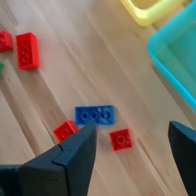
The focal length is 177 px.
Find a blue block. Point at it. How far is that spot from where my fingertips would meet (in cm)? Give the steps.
Where the fingertips would meet: pixel (135, 128), depth ≈ 10.9 cm
Blue block: pixel (94, 115), depth ≈ 30.4 cm
Ahead = object depth - fingertip depth = 30.4 - 10.9 = 19.5 cm
Right of the fingertips ≈ -5.2 cm
Down from the fingertips ≈ 1.0 cm
Straight-line distance = sqrt(ahead^2 + right^2 + down^2) = sqrt(19.5^2 + (-5.2)^2 + 1.0^2) = 20.2 cm
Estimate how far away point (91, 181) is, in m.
0.308
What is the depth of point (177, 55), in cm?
30.8
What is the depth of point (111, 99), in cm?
31.7
